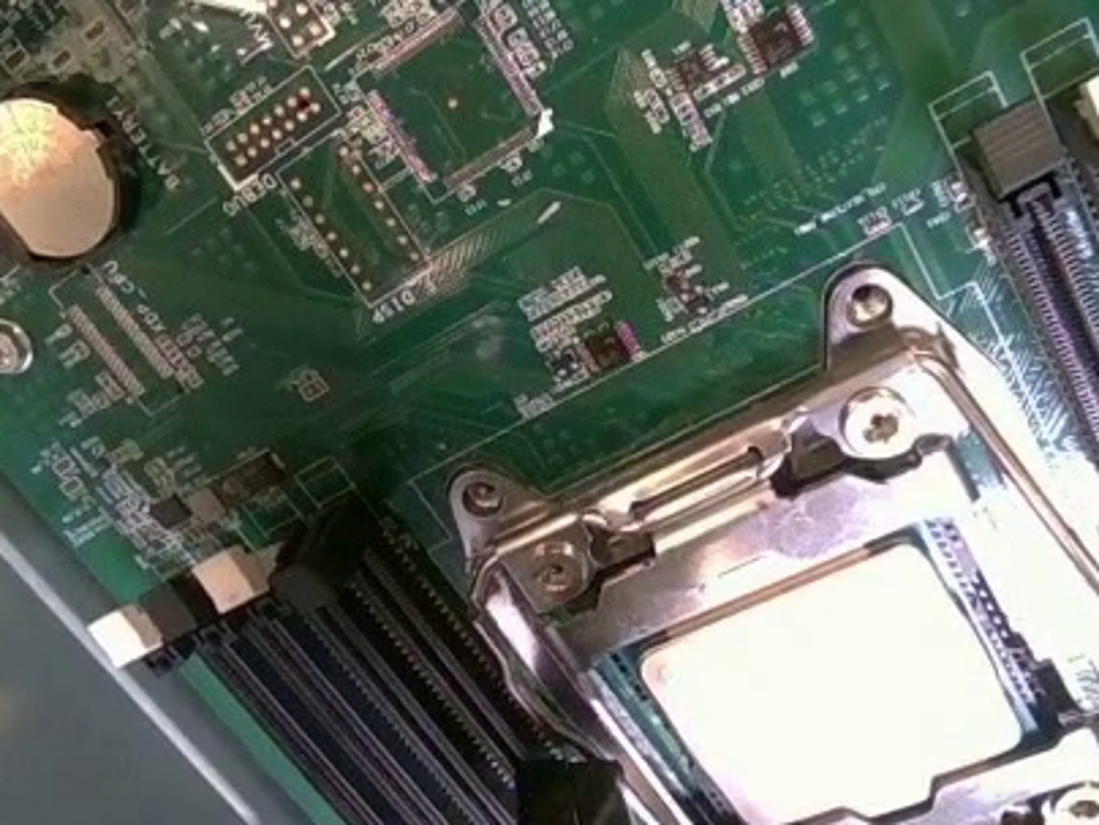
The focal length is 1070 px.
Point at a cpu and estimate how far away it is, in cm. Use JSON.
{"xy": [847, 676], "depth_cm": 14.5}
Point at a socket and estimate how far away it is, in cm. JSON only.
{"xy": [814, 589], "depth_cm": 14.0}
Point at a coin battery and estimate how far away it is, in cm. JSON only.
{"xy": [42, 170], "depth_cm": 13.2}
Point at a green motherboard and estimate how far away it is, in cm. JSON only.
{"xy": [436, 208], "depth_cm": 13.2}
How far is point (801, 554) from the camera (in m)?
0.14
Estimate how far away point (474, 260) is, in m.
0.13
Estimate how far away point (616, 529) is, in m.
0.14
